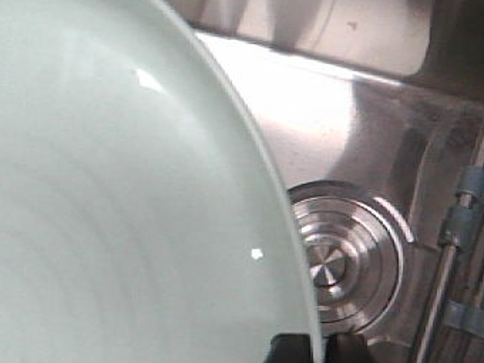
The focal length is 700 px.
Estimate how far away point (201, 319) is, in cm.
14.7
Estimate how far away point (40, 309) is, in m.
0.16
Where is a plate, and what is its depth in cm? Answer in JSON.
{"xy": [86, 264], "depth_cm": 15.5}
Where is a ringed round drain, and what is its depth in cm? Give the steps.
Location: (352, 238)
Edges: (339, 184), (371, 323)
Span in the image = √((371 − 339)² + (323 − 184)²) = 143 px
Physical span ≈ 11.1 cm
Distance from the camera = focal length × physical span / span in the image = 700 × 11.1 / 143 = 54.3 cm
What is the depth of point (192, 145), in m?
0.15
